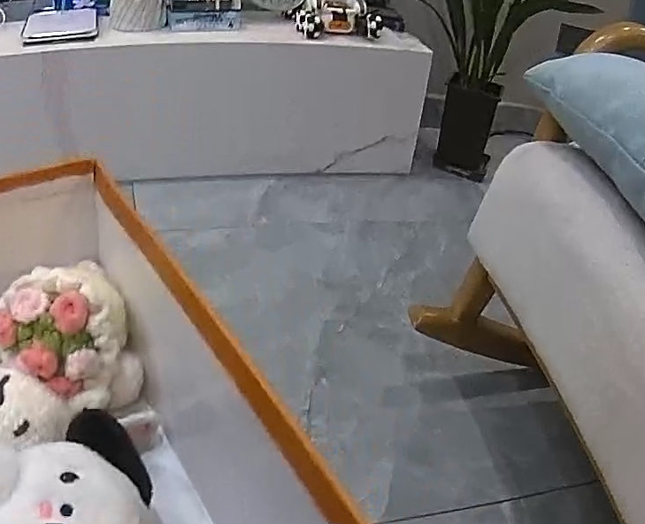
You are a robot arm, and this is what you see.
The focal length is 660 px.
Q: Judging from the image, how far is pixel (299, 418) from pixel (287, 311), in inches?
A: 9.0
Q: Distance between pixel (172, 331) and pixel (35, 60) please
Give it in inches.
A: 42.4
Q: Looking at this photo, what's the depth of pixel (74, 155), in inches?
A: 50.3
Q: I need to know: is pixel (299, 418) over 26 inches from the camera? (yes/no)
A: Yes.
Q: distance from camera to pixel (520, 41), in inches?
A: 68.9
